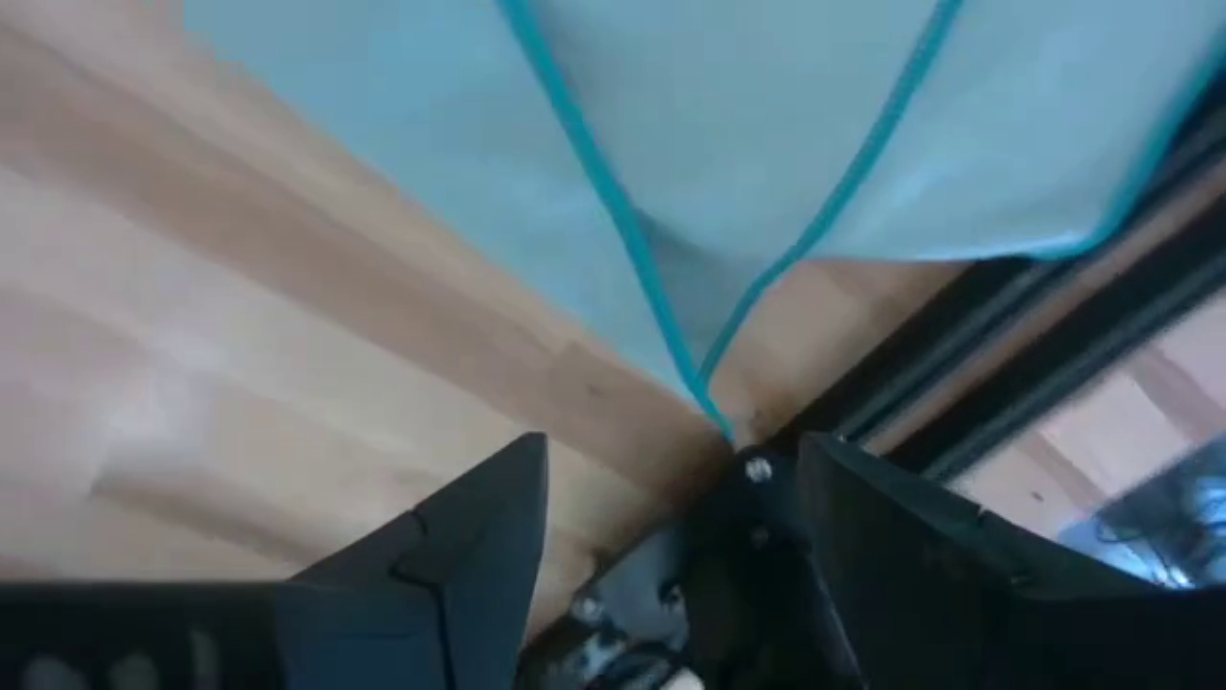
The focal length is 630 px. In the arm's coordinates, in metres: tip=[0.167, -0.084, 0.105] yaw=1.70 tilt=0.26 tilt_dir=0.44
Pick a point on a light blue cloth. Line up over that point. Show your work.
Light blue cloth: at (658, 146)
Where the gripper would land: (623, 214)
Error right in the picture ≈ 0.012 m
Error up in the picture ≈ 0.019 m
Picture right, in the arm's axes = (cos(yaw), sin(yaw)) = (cos(1.70), sin(1.70)) = (-0.129, 0.992)
Picture up, in the arm's axes = (-sin(yaw), cos(yaw)) = (-0.992, -0.129)
Move = error right * picture right + error up * picture up = 0.012 * (-0.129, 0.992) + 0.019 * (-0.992, -0.129) = (-0.020, 0.009) m
Target = tip + move = (0.167, -0.084) + (-0.020, 0.009) = (0.147, -0.075) m
Length of the move = sqrt((-0.020)^2 + 0.009^2) = 0.022 m
Lined up to begin with (within 0.02 m)? 0.022 >= 0.02, so no
